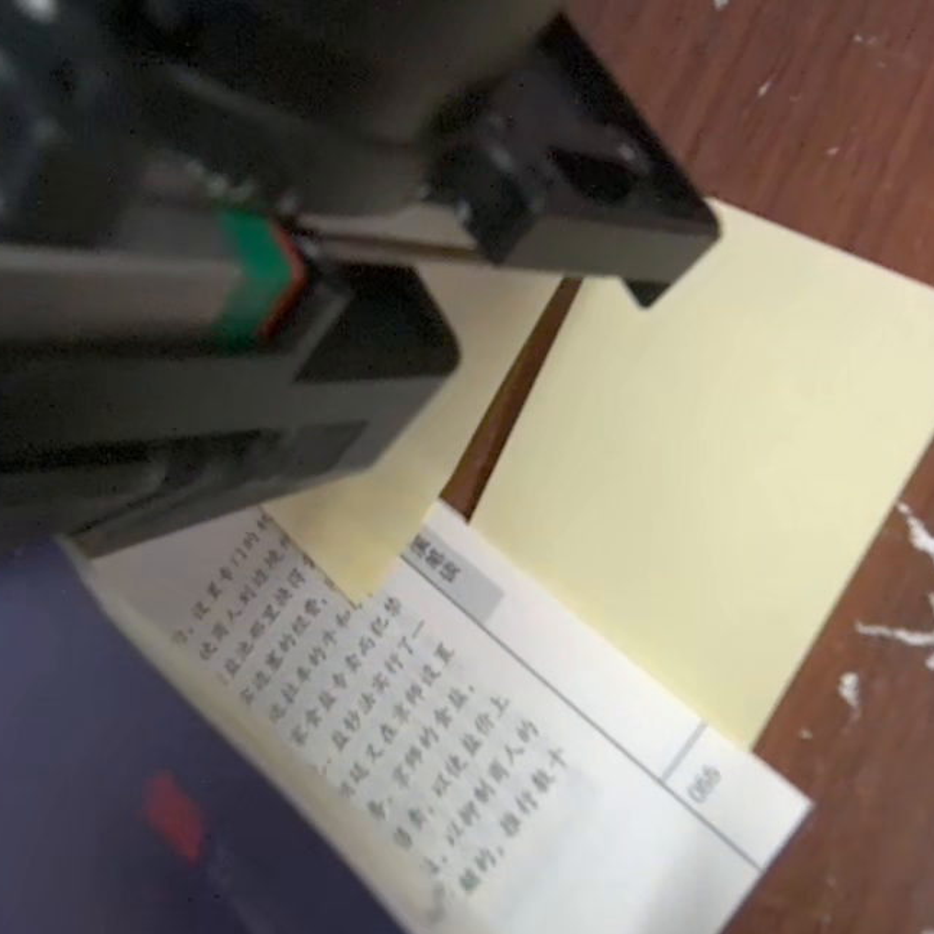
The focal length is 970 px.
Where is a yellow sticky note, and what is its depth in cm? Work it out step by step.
Pixel: (725, 427)
Endpoints: (603, 633), (824, 246)
Size in the image = sqrt((824 - 603)**2 + (633 - 246)**2) = 446 px
Real size ~ 6.6 cm
Depth = focal length * real size / size in the image = 970 * 6.6 / 446 = 14.4 cm
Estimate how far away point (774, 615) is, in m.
0.141
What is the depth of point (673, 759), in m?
0.142
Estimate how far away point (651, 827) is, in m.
0.140
